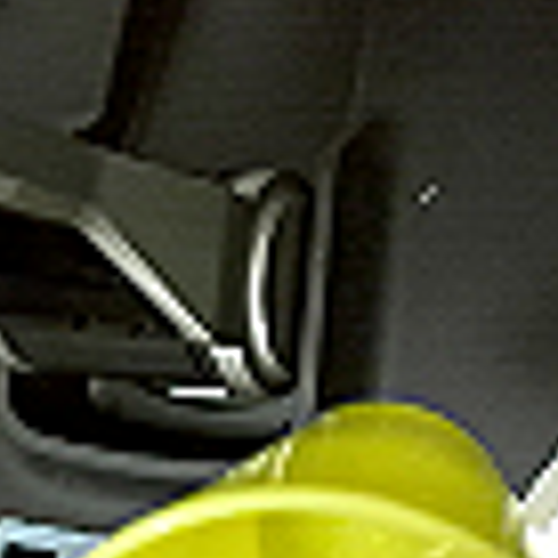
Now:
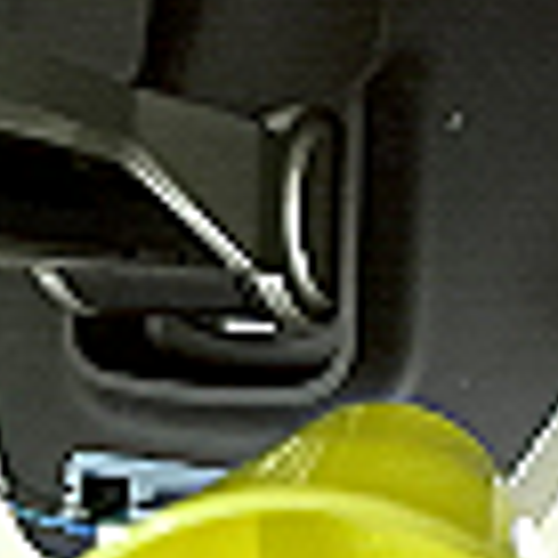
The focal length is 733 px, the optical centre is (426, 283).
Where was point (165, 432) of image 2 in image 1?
[100, 501]
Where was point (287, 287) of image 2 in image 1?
[245, 360]
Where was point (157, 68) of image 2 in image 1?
[118, 119]
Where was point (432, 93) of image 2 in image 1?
[407, 162]
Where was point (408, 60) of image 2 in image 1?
[383, 127]
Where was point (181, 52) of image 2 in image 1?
[146, 105]
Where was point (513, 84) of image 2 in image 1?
[489, 160]
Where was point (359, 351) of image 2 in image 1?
hidden
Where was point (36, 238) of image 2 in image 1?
out of view
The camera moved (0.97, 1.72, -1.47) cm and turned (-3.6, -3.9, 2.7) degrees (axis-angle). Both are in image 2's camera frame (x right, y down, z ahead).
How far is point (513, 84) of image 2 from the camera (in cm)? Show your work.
In image 1: (489, 160)
Lens distortion: small
Without the rotation = (489, 160) rotated by (3.6, 3.9, -2.7) degrees = (534, 107)
Parallax in y = 107 - 84 = 23 px
Pixels from centre = 107 - 283 = -176 px
Depth = (focal length * move down - pixels from centre * move ahead) / parallax = (733 * 1.72 - (-176) * (-1.47)) / 23 = (1260.76 - 258.72) / 23 = 1002.04 / 23 = 43.6 cm
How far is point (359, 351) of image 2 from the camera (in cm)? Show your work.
In image 1: hidden, so can't triangulate
Depth by eye ~ 41.6 cm
